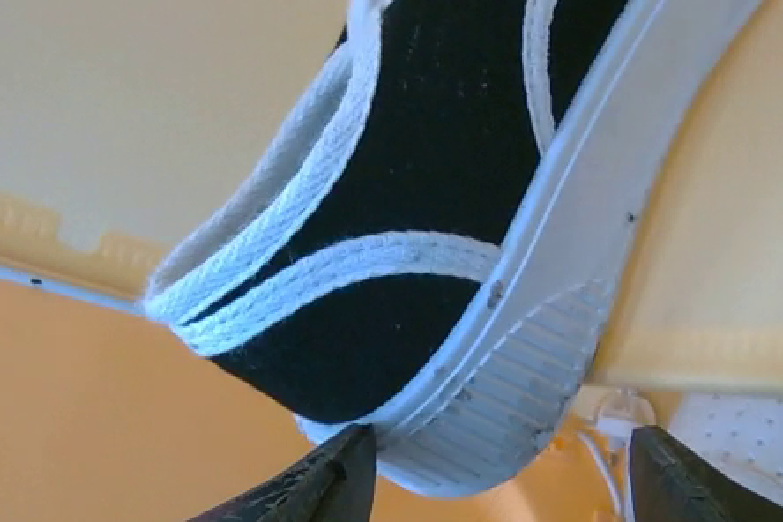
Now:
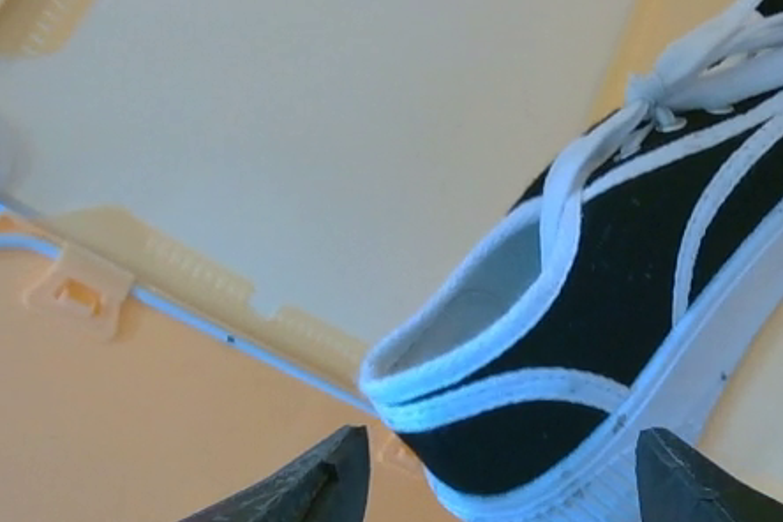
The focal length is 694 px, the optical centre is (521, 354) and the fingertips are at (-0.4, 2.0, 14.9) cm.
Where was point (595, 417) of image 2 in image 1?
[460, 290]
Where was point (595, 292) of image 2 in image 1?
[415, 119]
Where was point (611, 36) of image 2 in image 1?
out of view
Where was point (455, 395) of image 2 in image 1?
[259, 292]
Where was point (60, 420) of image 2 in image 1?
out of view
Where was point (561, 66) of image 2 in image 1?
out of view
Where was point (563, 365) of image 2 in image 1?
[395, 228]
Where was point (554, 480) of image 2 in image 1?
[428, 382]
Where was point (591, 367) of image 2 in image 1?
[436, 225]
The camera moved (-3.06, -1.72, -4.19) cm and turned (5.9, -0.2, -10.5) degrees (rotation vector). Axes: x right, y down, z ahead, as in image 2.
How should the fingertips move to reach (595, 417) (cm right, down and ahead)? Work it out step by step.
In image 1: (460, 290)
Lens distortion: small
Corrected for the turn = (460, 290) rotated by (-5.9, 0.2, 10.5) degrees = (469, 351)
Parallax in x = 469 - 595 = -126 px
Pixels from centre = 469 - 521 = -52 px
Depth = (focal length * move right - pixels from centre * move ahead) / parallax = (694 * (-3.06) - (-52) * (-4.19)) / (-126) = (-2123.64 - 217.88) / (-126) = -2341.52 / (-126) = 18.6 cm
Right of the camera = (x - centre x) * depth / focal length = (595 - 521) * 18.6 / 694 = 2.0 cm
Down from the camera = (y - centre y) * depth / focal length = (417 - 354) * 18.6 / 694 = 1.7 cm
Offset = (right, down, depth) - fingertips = (2.0, 1.7, 18.6) - (-0.4, 2.0, 14.9) = (2.4, -0.3, 3.7) cm
Between the fingers? no
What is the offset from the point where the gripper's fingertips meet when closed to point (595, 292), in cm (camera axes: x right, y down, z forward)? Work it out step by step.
In image 1: (415, 119)
Lens distortion: small
Corrected for the turn = (415, 119) rotated by (-5.9, 0.2, 10.5) degrees = (457, 181)
Parallax in x = 457 - 595 = -138 px
Pixels from centre = 457 - 521 = -64 px
Depth = (focal length * move right - pixels from centre * move ahead) / parallax = (694 * (-3.06) - (-64) * (-4.19)) / (-138) = (-2123.64 - 268.16) / (-138) = -2391.8 / (-138) = 17.3 cm
Right of the camera = (x - centre x) * depth / focal length = (595 - 521) * 17.3 / 694 = 1.8 cm
Down from the camera = (y - centre y) * depth / focal length = (292 - 354) * 17.3 / 694 = -1.5 cm
Offset = (right, down, depth) - fingertips = (1.8, -1.5, 17.3) - (-0.4, 2.0, 14.9) = (2.2, -3.5, 2.4) cm
Between the fingers? no
